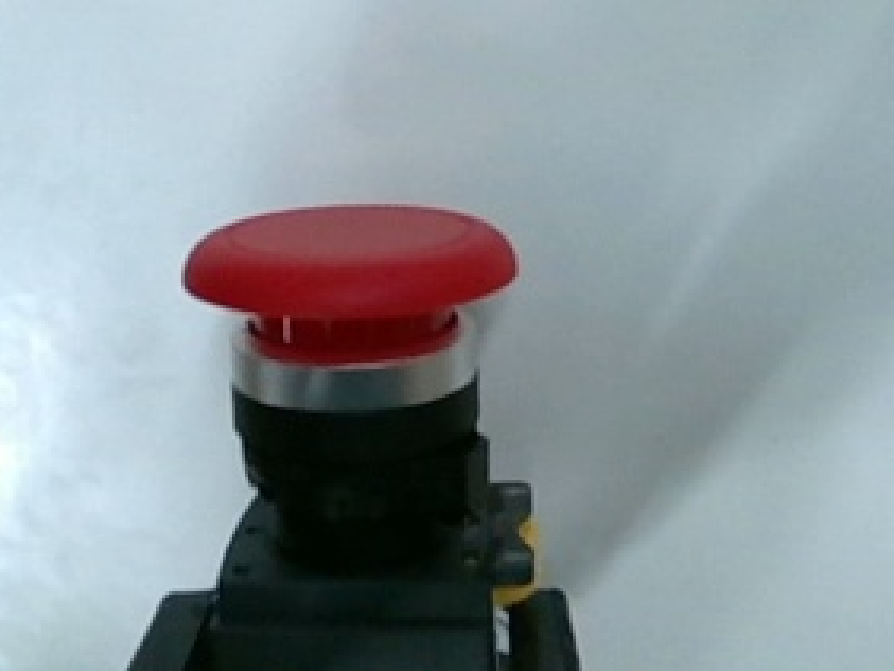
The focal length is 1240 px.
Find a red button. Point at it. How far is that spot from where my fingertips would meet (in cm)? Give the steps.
Where the fingertips would meet: at (362, 656), depth ~ 16.4 cm
Red button: at (342, 281), depth ~ 14.5 cm
Ahead = object depth - fingertip depth = 14.5 - 16.4 = -1.9 cm
Right of the fingertips ~ -0.1 cm
Down from the fingertips ~ -5.1 cm
Distance = sqrt(ahead**2 + right**2 + down**2) = sqrt((-1.9)**2 + (-0.1)**2 + (-5.1)**2) = 5.4 cm
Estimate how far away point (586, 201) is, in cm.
19.3
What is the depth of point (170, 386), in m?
0.201
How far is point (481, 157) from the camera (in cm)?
19.1
